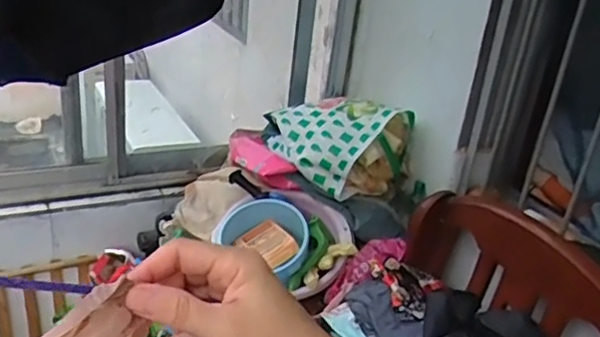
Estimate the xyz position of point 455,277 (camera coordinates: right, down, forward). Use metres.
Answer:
(0.369, 0.258, 1.421)

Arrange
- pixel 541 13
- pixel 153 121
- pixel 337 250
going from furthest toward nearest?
pixel 153 121 → pixel 337 250 → pixel 541 13

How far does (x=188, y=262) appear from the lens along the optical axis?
14.09 inches

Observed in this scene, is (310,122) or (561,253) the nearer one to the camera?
(561,253)

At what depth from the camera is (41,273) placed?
1.559 m

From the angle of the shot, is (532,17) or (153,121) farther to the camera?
(153,121)

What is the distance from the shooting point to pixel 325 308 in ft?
4.583

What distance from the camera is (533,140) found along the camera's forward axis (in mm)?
1385

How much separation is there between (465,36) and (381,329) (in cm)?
67.4

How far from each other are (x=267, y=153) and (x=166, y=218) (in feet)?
1.061

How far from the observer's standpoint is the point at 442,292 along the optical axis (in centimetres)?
128.4

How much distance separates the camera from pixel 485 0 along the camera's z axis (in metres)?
1.273

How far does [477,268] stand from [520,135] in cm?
34.0

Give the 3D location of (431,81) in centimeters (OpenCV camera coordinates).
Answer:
(32.3, -21.5, 148.0)

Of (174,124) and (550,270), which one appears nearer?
(550,270)

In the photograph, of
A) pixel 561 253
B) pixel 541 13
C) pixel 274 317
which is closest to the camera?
pixel 274 317

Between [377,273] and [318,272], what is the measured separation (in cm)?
15.2

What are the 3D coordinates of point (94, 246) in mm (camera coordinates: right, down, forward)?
(-556, 211, 1622)

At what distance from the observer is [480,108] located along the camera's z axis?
1.353m

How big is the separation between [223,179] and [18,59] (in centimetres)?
101.5

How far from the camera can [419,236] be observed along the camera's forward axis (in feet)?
4.768

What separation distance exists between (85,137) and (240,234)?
18.67 inches

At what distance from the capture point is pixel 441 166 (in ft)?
4.875
